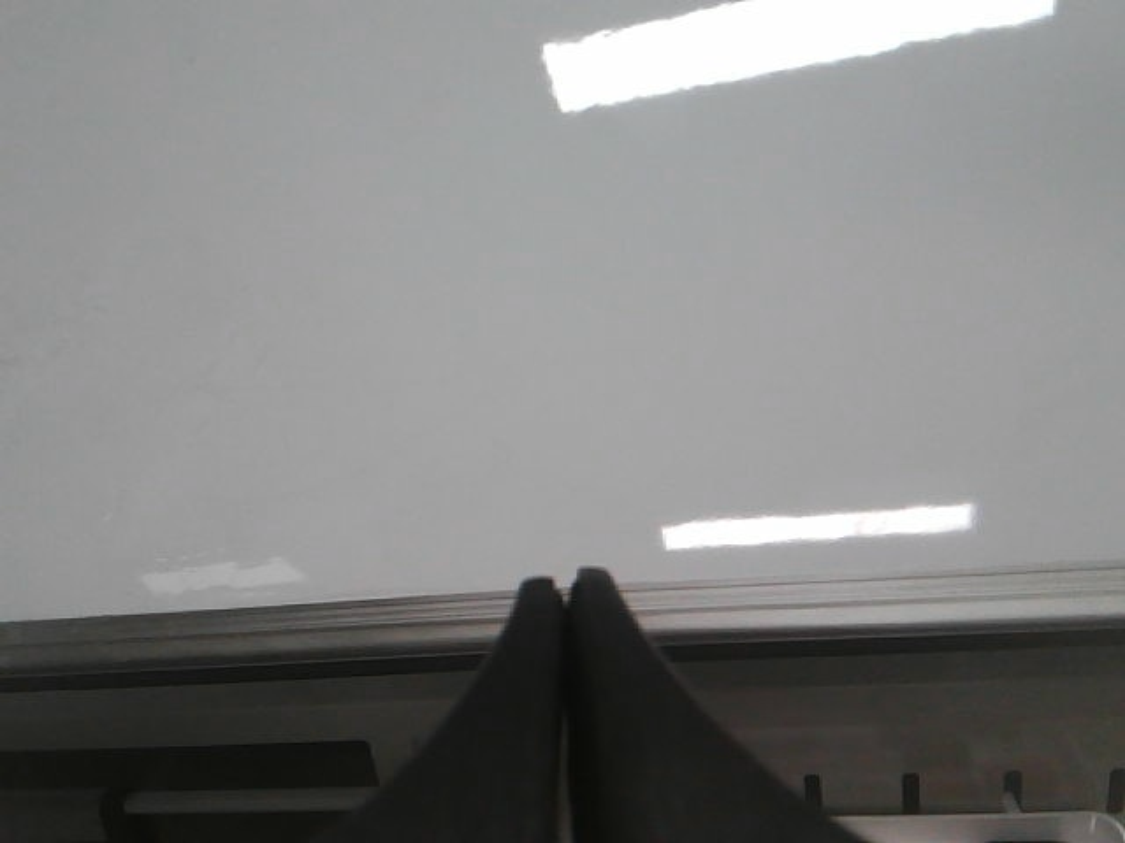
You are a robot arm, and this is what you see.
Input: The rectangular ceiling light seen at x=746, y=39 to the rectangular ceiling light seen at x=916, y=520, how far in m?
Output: 0.190
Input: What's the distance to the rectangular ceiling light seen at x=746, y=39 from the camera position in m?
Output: 0.332
